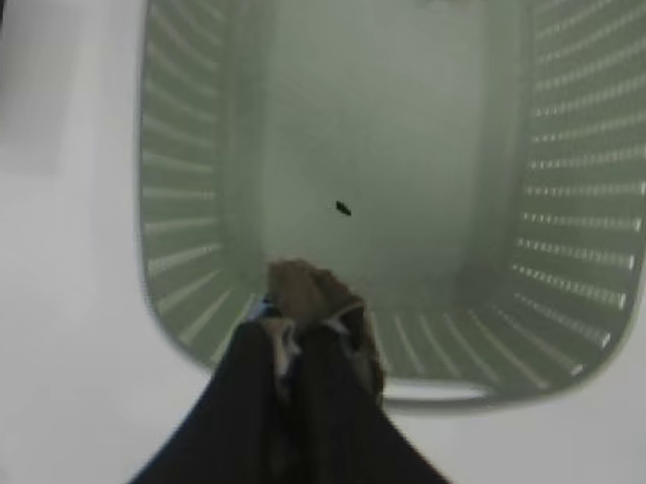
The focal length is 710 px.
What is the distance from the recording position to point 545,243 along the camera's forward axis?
270 millimetres

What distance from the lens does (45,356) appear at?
299mm

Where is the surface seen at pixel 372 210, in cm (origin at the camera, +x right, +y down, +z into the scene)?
(2.1, -1.3, 29.8)

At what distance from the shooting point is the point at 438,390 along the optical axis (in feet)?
0.747

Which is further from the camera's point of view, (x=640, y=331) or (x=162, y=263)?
(x=640, y=331)

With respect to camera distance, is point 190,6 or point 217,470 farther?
point 190,6

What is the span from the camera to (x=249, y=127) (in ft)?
0.974

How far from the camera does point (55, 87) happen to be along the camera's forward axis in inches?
11.69

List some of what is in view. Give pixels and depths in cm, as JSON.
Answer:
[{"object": "paper scrap", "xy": [311, 291], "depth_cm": 12.1}]

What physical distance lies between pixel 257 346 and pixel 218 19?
0.689ft

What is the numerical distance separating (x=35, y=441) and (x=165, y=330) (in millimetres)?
130

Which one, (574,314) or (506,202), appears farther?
(506,202)

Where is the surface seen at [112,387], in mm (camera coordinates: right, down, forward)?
(-89, 61, 300)

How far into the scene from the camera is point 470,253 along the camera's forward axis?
298mm

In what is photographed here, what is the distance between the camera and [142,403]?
300mm

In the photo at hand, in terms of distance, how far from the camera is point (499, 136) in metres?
0.298

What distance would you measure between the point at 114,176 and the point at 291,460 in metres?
0.220

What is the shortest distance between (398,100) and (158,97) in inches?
4.42
